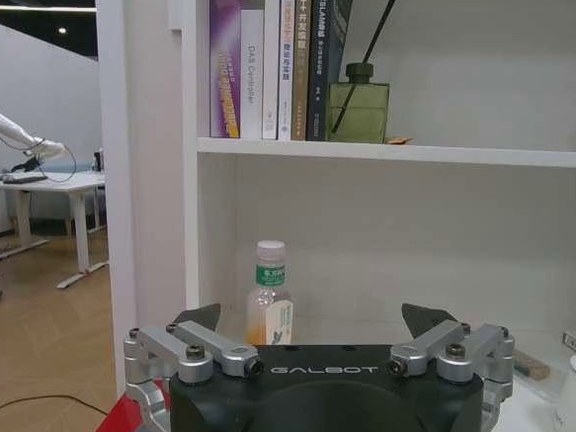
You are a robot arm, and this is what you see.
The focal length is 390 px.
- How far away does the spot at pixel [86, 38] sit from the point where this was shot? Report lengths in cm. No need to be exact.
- 517 centimetres
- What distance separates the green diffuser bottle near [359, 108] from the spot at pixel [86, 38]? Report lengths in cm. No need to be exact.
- 579 centimetres
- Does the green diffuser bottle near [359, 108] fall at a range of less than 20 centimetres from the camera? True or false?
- False
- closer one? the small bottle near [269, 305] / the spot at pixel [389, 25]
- The small bottle near [269, 305]
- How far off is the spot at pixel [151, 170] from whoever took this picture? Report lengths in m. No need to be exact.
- 0.77 metres
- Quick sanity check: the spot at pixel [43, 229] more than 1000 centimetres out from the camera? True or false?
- False
